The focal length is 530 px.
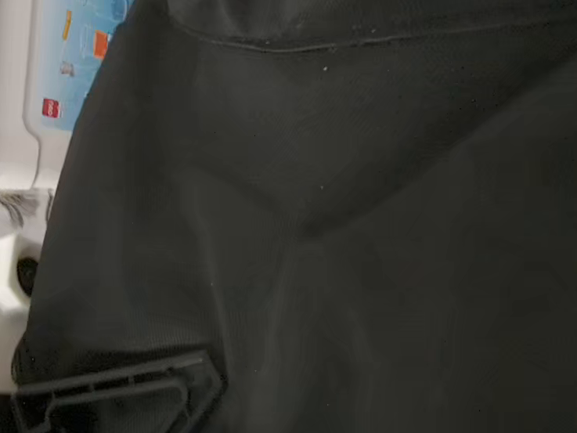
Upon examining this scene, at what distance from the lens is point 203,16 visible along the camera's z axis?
0.662ft

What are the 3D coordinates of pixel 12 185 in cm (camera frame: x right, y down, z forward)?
(-26.5, -2.9, 46.5)

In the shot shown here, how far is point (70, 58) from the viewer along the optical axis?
49.5cm

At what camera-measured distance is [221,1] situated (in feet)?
0.63

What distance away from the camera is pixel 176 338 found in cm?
17.6

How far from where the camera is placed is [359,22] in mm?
146

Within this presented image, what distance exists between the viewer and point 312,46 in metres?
0.16

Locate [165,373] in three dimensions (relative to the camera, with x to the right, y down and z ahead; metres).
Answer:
(-0.041, 0.049, 0.170)

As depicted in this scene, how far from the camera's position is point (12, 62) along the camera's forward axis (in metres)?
0.45

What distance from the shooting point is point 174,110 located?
0.665ft

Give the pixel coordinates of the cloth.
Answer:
(535, 273)
